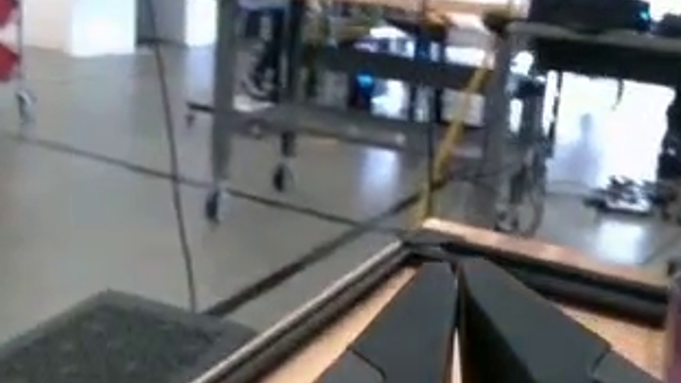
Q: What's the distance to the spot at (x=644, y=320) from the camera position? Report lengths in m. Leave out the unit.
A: 0.705
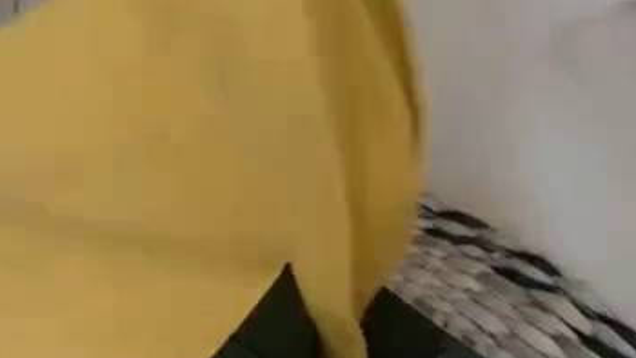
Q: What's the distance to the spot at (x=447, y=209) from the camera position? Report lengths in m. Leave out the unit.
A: 0.192
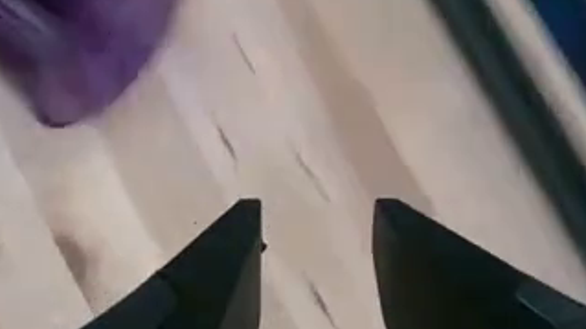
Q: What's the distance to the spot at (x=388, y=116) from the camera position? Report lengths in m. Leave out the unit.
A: 0.305
